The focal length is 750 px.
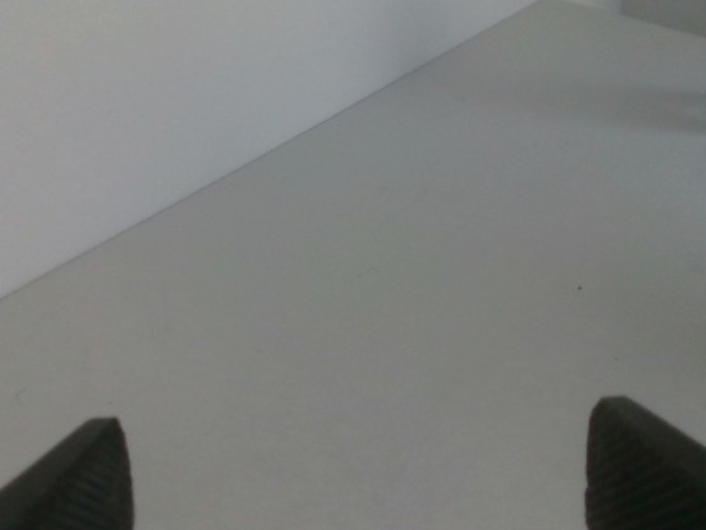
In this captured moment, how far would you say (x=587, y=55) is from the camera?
0.810m

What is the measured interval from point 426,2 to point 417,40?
0.039m

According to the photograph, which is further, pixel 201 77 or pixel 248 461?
pixel 201 77

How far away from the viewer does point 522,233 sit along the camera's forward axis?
601 millimetres

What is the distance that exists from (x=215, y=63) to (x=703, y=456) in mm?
626

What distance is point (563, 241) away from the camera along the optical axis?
58.3cm

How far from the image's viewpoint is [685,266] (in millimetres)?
540

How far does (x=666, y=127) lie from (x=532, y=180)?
136 millimetres

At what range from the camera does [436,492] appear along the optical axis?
1.421 feet

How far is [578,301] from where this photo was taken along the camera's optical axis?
532 mm

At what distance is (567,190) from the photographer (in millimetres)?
632

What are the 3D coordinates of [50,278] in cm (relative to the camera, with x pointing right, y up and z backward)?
(-26.8, -1.2, -66.5)

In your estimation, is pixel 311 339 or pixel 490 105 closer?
pixel 311 339

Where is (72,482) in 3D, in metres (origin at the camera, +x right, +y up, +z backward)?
(-0.036, -0.028, -0.095)

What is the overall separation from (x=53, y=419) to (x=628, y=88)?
1.948ft

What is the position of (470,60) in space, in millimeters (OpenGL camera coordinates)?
(133, 230, -852)

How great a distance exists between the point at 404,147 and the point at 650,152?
221 millimetres

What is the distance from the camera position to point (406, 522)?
16.59 inches

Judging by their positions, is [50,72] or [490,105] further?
[490,105]

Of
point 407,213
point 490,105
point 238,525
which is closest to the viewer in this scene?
point 238,525

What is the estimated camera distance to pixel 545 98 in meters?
0.754

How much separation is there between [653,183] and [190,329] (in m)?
0.391

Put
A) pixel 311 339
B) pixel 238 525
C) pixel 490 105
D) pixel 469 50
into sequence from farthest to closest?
pixel 469 50
pixel 490 105
pixel 311 339
pixel 238 525
